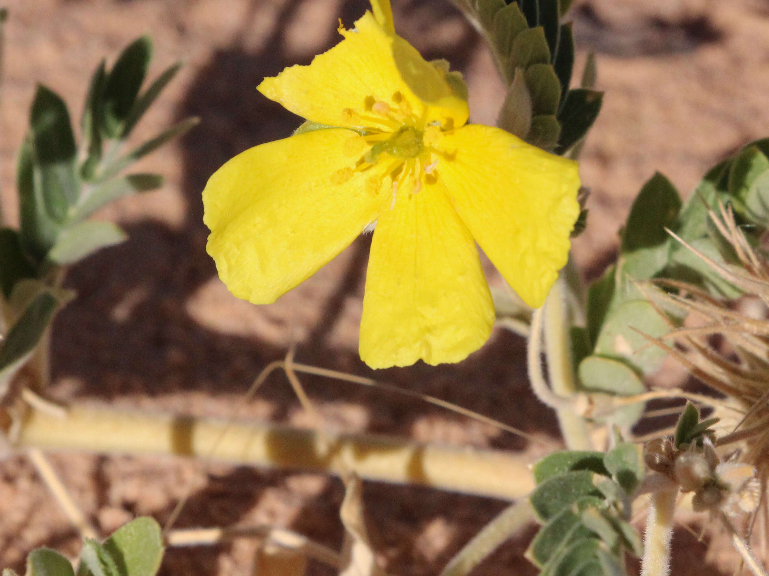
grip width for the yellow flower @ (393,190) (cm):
2.3
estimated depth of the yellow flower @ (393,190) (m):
0.135
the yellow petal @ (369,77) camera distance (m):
0.135
